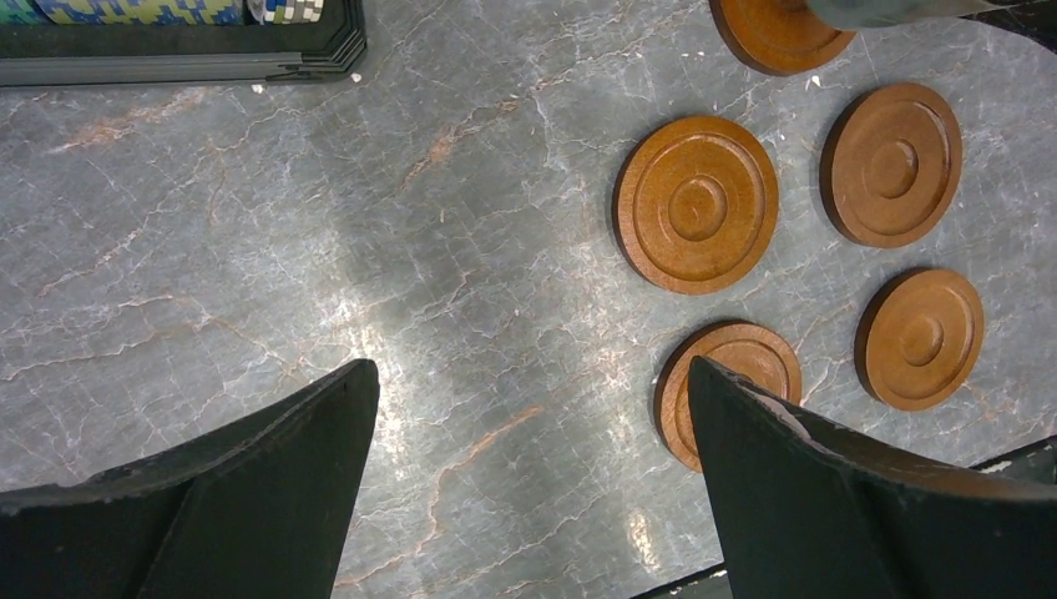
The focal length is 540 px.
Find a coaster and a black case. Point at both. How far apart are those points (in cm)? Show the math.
Coaster: pixel (694, 211), depth: about 33.8 cm
Black case: pixel (64, 55), depth: about 21.0 cm
Offset in the image plane: about 28.7 cm
Depth offset = 33.8 - 21.0 = 12.8 cm
Total distance = sqrt(offset in the image plane^2 + depth offset^2) = sqrt(28.7^2 + 12.8^2) = 31.4 cm
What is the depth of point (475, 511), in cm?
34.8
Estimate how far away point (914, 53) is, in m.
0.362
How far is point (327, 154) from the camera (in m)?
0.287
